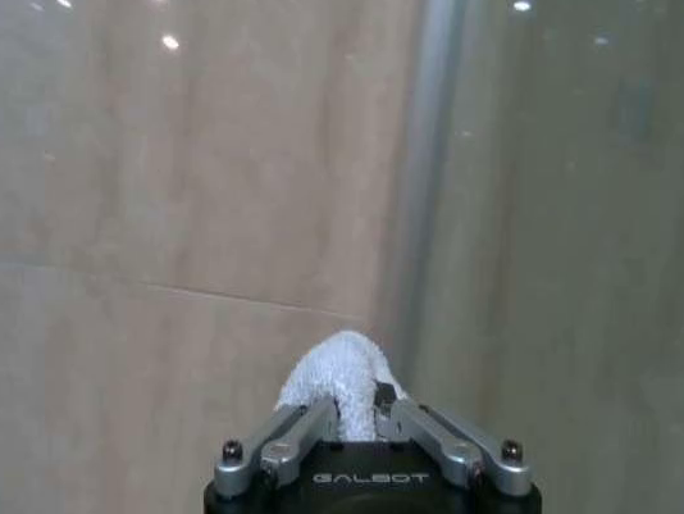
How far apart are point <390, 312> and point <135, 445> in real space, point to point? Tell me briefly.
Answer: Just about 10.5 in.
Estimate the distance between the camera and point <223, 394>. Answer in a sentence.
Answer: Its depth is about 16.2 in.
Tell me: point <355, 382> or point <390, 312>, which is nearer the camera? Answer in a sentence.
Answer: Point <355, 382> is closer.
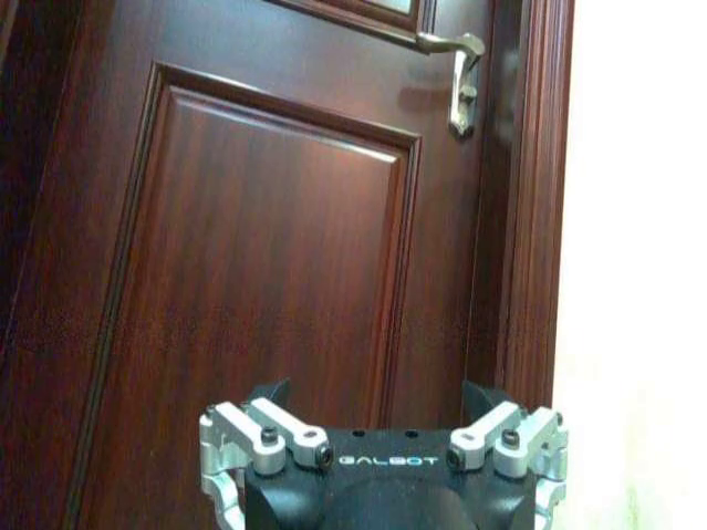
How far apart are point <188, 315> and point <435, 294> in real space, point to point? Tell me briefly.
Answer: Just about 15.5 in.
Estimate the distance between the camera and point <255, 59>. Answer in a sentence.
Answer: Its depth is about 23.6 in.
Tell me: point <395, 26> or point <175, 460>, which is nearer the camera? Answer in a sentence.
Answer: Point <175, 460> is closer.
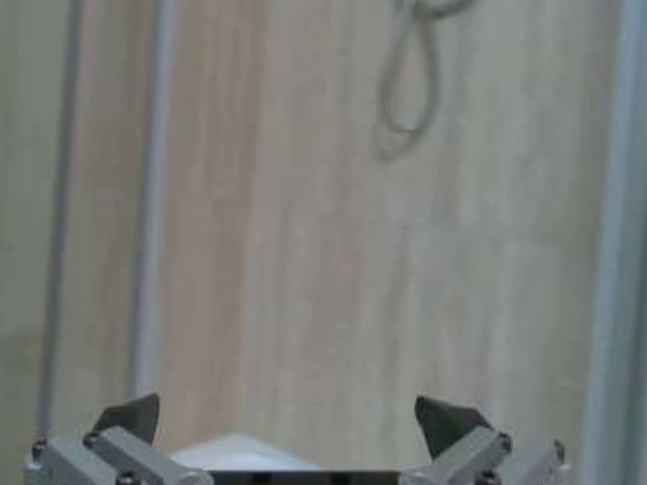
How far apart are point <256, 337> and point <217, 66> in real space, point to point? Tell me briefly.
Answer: Just about 13.1 in.
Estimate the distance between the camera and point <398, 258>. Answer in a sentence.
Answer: Its depth is about 30.9 in.
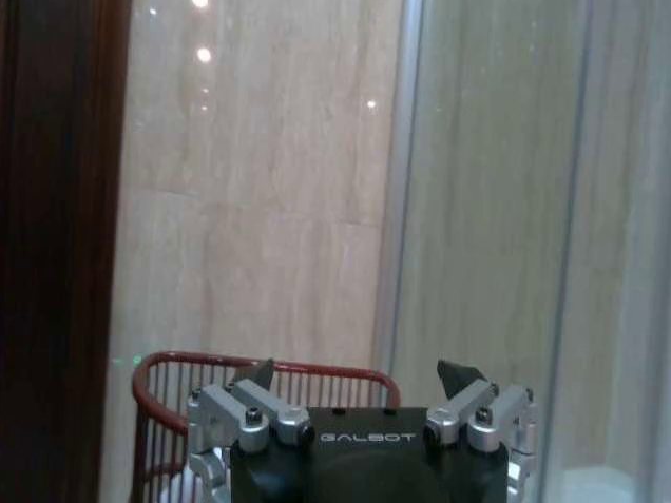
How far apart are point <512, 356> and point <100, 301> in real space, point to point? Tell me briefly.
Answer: Just about 24.7 in.
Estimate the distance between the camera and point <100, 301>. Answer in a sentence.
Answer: Its depth is about 21.6 in.
